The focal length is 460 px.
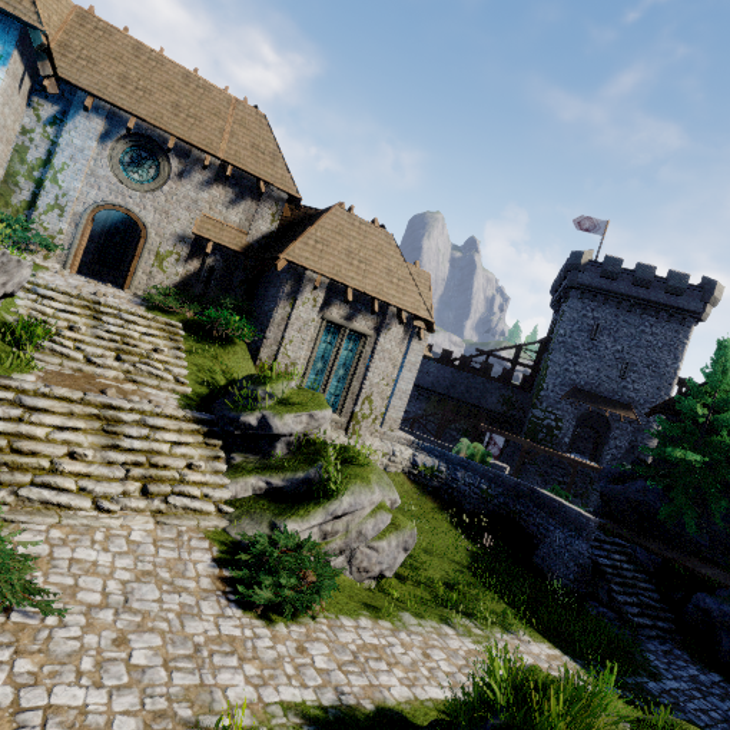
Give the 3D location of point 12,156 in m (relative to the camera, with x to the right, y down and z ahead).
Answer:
(-11.43, -6.77, 14.60)

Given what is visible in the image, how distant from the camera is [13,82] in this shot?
41.5 feet

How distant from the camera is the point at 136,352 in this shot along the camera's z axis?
41.8 ft

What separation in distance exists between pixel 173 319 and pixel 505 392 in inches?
1324

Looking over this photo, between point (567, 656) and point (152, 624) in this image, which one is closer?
point (152, 624)

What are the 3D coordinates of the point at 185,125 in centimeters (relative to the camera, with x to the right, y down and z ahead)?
(-665, -890, 1667)

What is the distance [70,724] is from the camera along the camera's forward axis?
4830 millimetres

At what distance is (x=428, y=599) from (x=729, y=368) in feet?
56.7

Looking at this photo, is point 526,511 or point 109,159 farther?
point 526,511

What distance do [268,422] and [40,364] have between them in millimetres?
5389

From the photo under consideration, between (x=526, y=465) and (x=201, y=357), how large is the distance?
3233 centimetres

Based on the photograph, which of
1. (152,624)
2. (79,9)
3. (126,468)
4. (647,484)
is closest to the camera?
(152,624)

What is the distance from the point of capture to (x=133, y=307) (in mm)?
14902

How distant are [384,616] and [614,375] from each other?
35819 millimetres

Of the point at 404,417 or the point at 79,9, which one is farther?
the point at 404,417

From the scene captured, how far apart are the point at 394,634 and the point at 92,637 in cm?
551

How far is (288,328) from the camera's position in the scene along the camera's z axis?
16.7 m

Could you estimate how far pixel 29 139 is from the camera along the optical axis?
14.7 meters

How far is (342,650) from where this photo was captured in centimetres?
803

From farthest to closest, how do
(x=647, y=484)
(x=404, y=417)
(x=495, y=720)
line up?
(x=404, y=417) → (x=647, y=484) → (x=495, y=720)

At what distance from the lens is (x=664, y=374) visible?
37.8m

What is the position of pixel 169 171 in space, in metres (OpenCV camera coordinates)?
(-7.28, -7.26, 16.85)

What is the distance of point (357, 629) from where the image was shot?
8895 mm
